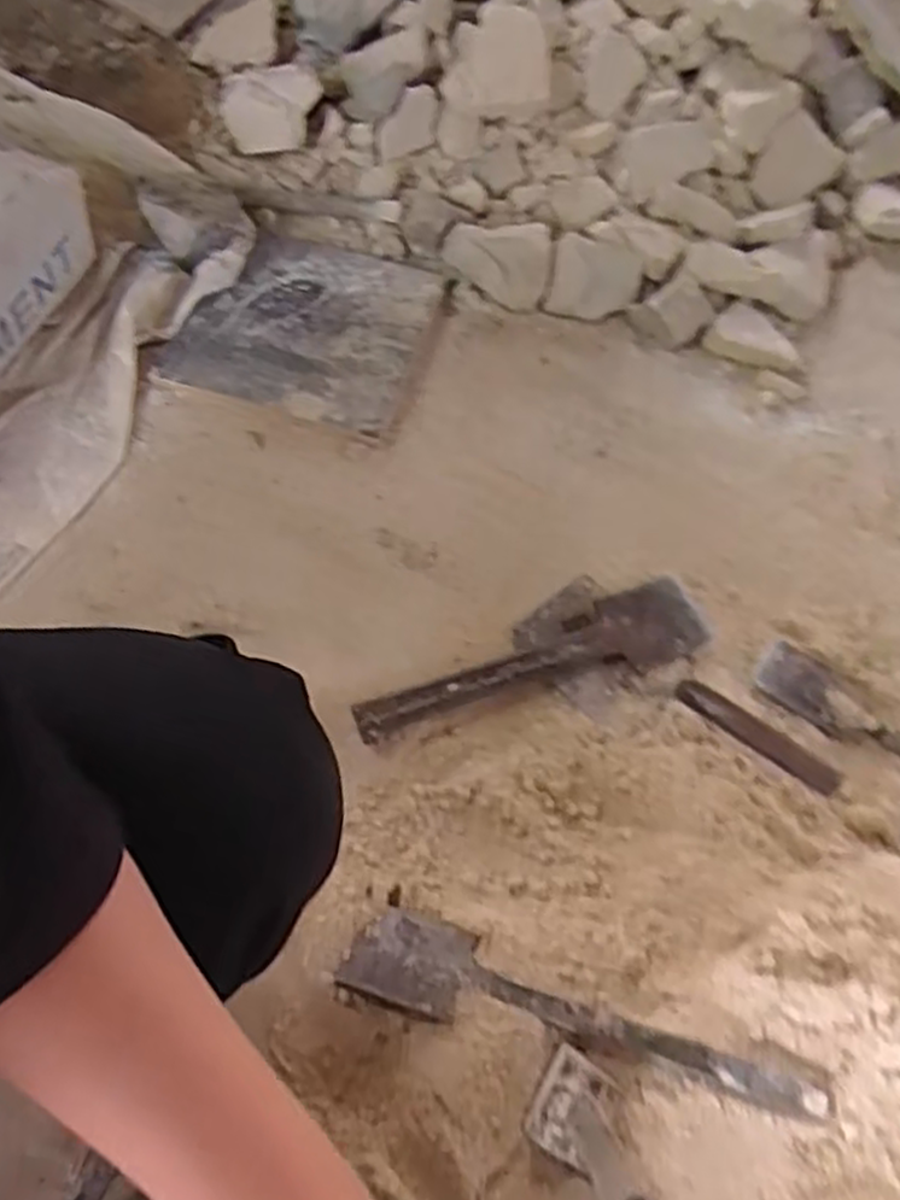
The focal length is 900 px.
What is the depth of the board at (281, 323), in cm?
97.2
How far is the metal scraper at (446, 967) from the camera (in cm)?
62.1
